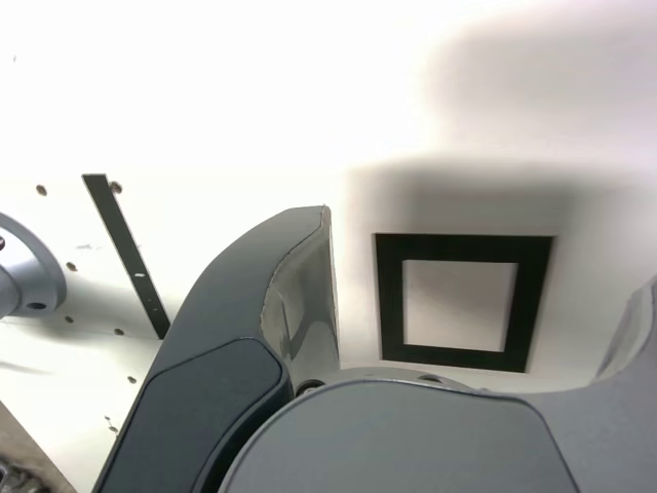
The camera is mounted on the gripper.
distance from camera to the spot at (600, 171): 188 millimeters.
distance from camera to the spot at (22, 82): 236 millimeters.
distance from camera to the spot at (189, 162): 239 millimeters.
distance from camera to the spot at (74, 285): 329 millimeters.
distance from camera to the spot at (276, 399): 66 millimeters.
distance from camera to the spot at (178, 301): 309 millimeters.
